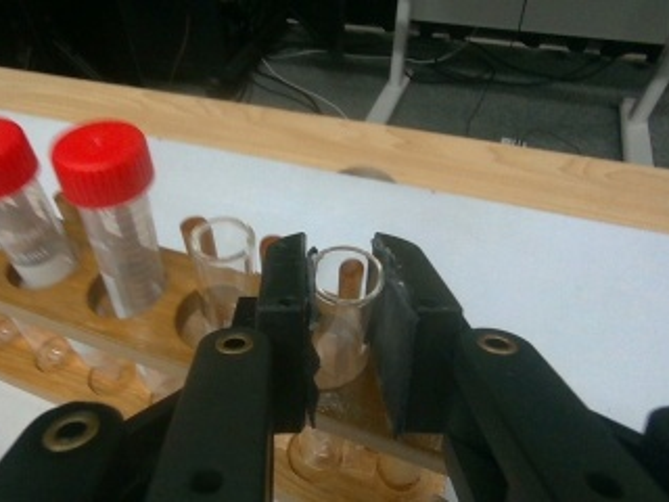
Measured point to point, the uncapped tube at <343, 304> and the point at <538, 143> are 153.0 cm apart.
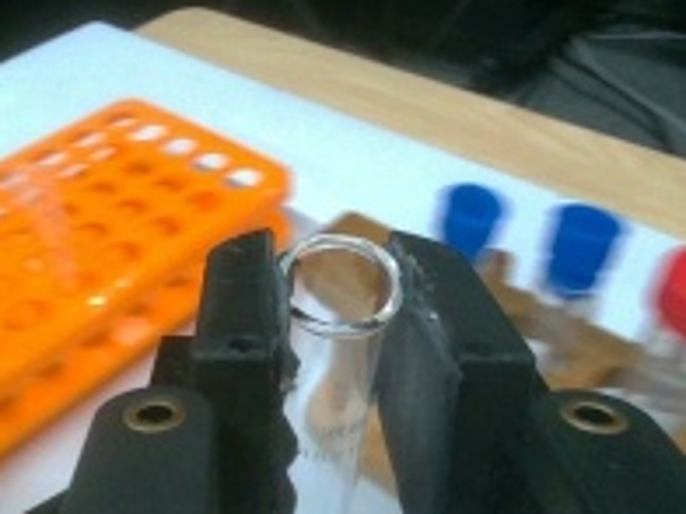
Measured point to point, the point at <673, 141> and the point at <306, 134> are 132.6 cm apart.
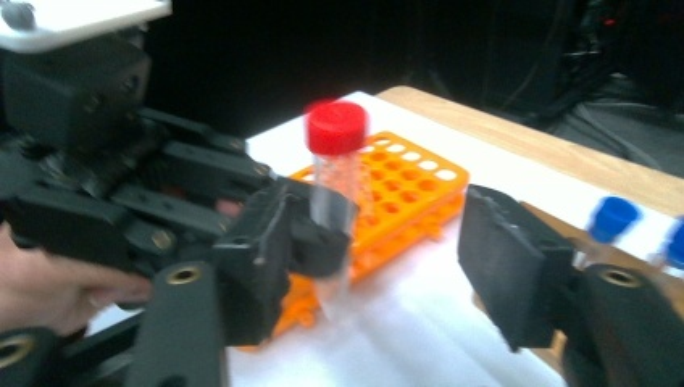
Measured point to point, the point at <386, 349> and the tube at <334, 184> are 17.4 cm apart.
